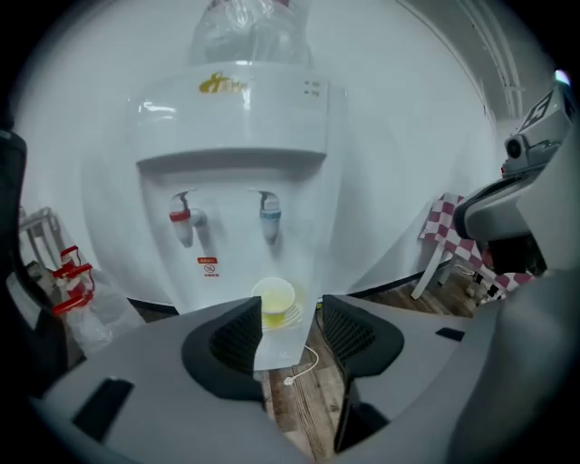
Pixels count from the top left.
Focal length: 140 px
Q1. What's the camera depth reading for pixel (228, 185)?
A1. Around 13.8 cm.

Q2. Please tell me the depth of the blue tap at pixel (269, 209) as seen from the camera.
A2. Around 14.2 cm.

Q3. Say the depth of pixel (323, 170).
A3. Around 14.9 cm.

Q4. What's the distance from my viewpoint to pixel (381, 234)?
A4. Around 57.5 cm.

